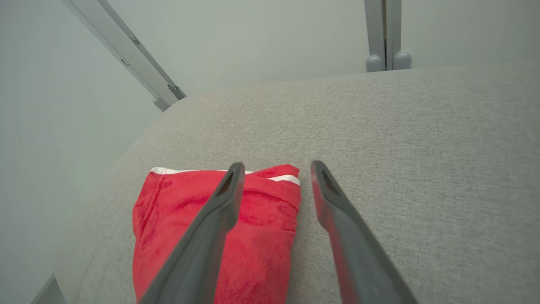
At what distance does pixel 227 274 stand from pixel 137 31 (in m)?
1.135

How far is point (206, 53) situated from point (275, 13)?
37.1 centimetres

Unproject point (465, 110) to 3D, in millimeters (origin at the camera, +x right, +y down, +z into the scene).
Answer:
(206, -43, 213)

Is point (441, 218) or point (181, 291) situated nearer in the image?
point (181, 291)

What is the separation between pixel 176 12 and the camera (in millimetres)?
737

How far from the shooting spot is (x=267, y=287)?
0.478 ft

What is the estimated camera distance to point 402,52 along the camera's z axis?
52.3 cm

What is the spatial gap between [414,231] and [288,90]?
292 millimetres

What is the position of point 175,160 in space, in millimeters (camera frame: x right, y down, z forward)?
(-170, 17, 372)

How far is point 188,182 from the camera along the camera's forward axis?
0.217 metres

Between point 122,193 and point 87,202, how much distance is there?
0.138 m

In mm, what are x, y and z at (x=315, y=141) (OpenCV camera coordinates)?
(58, -13, 263)

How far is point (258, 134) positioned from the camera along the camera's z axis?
31.8 cm

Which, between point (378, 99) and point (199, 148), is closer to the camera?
point (378, 99)

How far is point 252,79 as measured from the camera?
2.734ft

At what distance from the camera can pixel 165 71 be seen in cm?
107.0

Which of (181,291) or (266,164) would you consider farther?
(266,164)

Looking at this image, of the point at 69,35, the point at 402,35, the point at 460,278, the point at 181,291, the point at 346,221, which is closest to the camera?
the point at 181,291

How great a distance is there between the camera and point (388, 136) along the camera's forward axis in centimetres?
22.7

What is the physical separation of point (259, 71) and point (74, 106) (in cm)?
77.3

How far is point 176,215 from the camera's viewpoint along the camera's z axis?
200 millimetres

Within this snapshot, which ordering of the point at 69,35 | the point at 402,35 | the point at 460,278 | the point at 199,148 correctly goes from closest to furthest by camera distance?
the point at 460,278 < the point at 199,148 < the point at 402,35 < the point at 69,35

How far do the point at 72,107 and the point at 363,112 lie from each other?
108.6 centimetres
